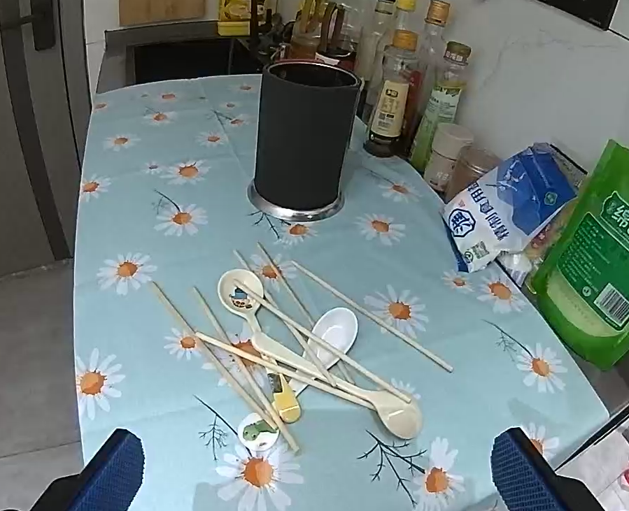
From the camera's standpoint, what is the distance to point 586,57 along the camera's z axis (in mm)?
385

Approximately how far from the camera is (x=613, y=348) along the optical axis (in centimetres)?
37.3

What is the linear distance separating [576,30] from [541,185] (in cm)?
20.0

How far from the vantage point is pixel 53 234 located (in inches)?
57.61

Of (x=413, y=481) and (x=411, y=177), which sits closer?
(x=413, y=481)

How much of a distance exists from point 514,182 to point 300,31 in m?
0.574

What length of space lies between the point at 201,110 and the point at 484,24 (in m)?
0.481

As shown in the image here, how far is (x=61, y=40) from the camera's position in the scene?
1.034 m

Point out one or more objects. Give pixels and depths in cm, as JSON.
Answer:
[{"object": "table", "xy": [152, 238], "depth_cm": 45.3}, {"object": "green bag", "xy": [628, 259], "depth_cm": 34.9}, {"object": "dark utensil holder", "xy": [306, 137], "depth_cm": 44.3}, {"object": "white-and-blue bag", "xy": [506, 217], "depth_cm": 47.8}]

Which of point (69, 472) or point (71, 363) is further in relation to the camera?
point (71, 363)

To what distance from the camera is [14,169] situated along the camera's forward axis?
1.226m

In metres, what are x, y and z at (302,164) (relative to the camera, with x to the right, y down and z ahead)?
(-0.013, -0.100, 0.467)

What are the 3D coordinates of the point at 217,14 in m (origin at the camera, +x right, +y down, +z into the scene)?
(-0.299, -0.758, 1.173)

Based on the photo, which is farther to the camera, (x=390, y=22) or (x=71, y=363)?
(x=71, y=363)

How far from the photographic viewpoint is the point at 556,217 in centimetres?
42.3

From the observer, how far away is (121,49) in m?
1.052

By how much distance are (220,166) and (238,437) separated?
1.275 ft

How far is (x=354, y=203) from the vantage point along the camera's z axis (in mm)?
547
